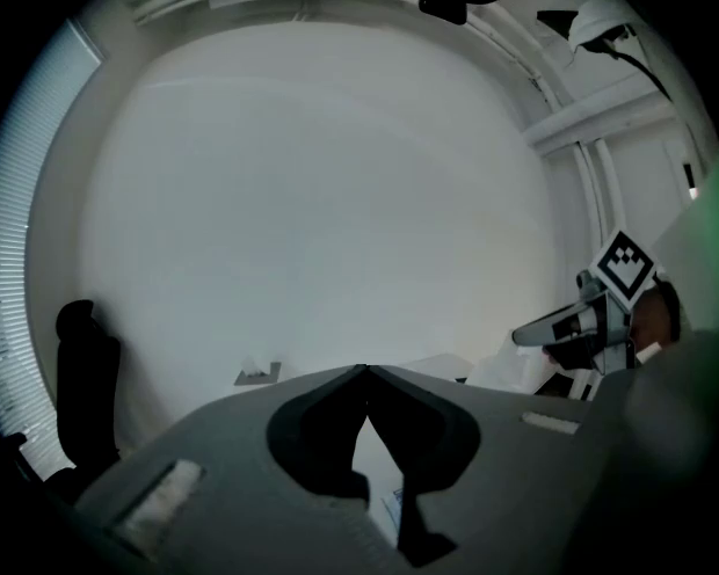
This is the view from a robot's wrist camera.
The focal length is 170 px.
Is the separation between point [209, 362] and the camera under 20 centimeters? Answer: no
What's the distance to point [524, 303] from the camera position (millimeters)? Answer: about 726 millimeters
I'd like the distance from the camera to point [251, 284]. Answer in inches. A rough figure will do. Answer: about 17 inches
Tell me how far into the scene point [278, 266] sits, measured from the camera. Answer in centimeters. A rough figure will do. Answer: about 45 centimeters
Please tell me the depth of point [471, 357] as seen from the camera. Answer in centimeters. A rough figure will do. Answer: about 64 centimeters
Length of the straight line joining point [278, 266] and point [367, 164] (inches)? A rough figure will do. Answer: about 17 inches
